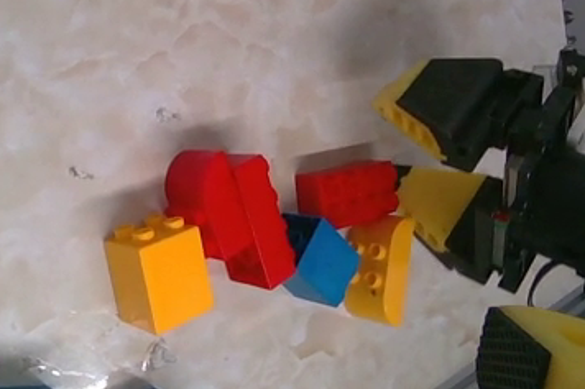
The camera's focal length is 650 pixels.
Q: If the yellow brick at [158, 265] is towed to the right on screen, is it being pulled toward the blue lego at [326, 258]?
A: yes
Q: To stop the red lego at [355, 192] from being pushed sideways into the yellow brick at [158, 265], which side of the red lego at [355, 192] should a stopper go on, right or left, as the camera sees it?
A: left
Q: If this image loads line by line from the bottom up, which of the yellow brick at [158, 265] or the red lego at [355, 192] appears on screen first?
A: the yellow brick
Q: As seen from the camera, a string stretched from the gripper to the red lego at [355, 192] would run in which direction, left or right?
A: right
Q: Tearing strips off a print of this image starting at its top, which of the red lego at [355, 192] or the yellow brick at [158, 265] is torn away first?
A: the red lego
